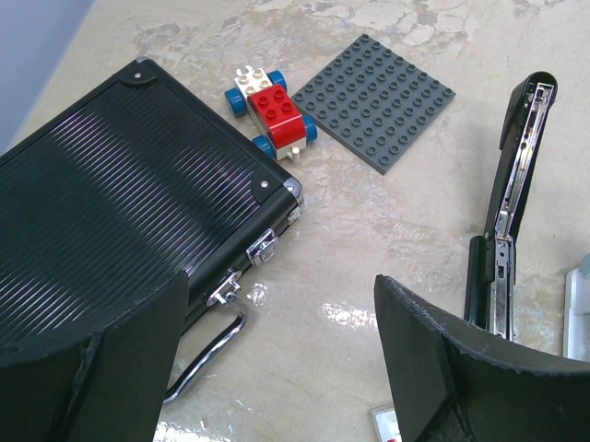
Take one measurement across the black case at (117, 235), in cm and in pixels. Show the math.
Real size ≈ 20.5 cm
Endpoints: (22, 142), (199, 315)
Size in pixels = √((199 - 22)² + (315 - 142)²) = 248 px
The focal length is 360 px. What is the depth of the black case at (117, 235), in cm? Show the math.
Distance from the camera = focal length × real size / size in pixels = 360 × 20.5 / 248 = 29.8 cm
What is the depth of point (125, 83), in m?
0.31
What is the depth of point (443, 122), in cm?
38.0
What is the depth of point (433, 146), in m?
0.37
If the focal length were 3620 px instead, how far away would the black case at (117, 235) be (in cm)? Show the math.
Distance from the camera = focal length × real size / size in pixels = 3620 × 20.5 / 248 = 299.2 cm
